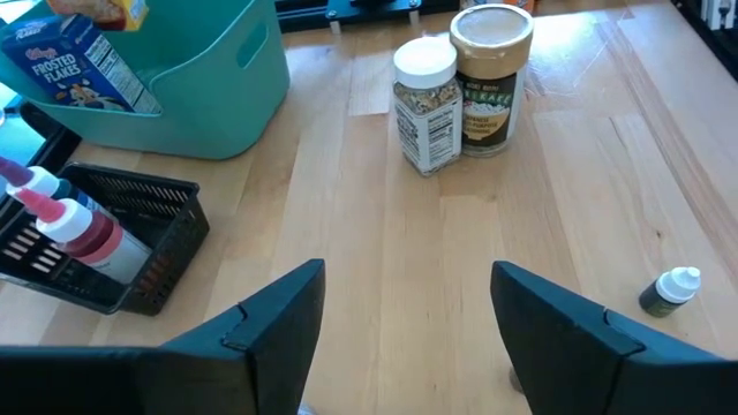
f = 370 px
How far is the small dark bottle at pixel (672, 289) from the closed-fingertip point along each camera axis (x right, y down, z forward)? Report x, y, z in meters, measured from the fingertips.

0.168, 0.028, 0.109

